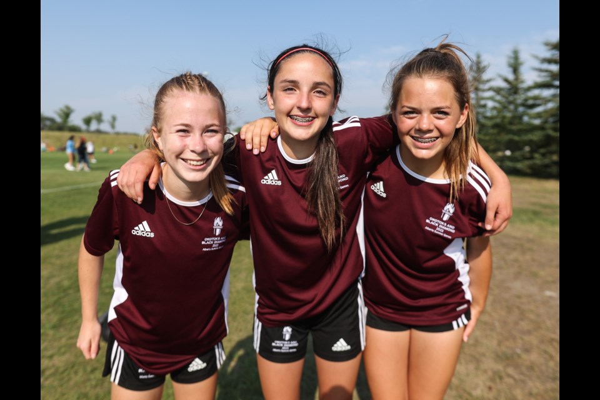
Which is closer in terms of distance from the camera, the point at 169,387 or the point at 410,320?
the point at 410,320

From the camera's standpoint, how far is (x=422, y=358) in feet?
7.66

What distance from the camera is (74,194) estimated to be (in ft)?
40.9

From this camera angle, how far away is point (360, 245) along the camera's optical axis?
240cm

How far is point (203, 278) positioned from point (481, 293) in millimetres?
1877

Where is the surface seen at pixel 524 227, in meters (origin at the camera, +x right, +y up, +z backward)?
(5.58, -0.69, -8.85)

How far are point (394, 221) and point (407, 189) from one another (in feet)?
0.72

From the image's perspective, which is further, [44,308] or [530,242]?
[530,242]

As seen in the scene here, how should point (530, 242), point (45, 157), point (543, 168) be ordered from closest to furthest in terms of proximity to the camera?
1. point (530, 242)
2. point (543, 168)
3. point (45, 157)

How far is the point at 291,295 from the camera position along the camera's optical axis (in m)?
2.19

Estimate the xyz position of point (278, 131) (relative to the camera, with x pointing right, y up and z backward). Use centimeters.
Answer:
(-13, 42, -216)

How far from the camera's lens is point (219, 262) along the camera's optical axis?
7.00 ft

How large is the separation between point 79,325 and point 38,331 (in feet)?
8.39

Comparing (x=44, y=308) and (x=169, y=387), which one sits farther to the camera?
(x=44, y=308)

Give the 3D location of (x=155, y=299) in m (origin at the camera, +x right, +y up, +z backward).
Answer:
(-0.82, -0.56, -2.01)

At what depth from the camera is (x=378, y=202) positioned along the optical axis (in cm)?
233

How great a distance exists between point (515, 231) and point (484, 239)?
23.6ft

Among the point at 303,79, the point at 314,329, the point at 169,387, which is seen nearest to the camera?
the point at 303,79

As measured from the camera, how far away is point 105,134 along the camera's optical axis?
57844 millimetres

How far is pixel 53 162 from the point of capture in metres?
25.0

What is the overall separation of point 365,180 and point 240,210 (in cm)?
86

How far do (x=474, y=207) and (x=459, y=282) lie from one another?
522 mm

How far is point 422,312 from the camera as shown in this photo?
2303 mm
